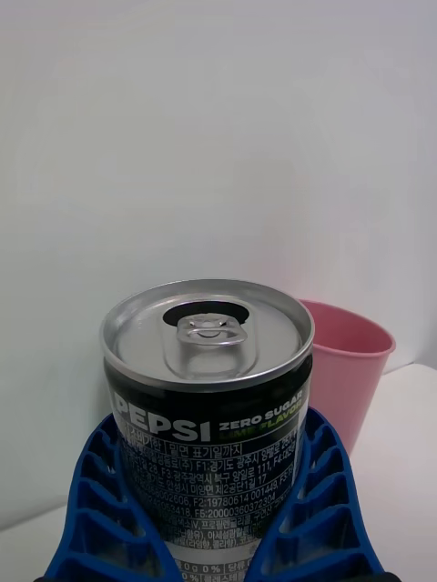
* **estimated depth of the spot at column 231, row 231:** 41.3 centimetres
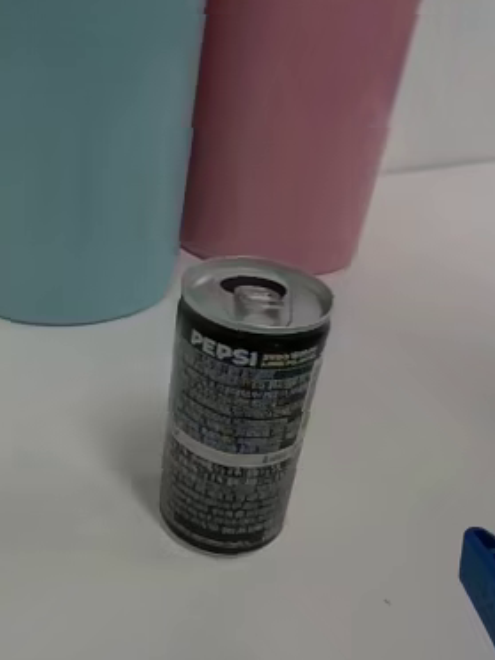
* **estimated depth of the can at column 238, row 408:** 23.2 centimetres
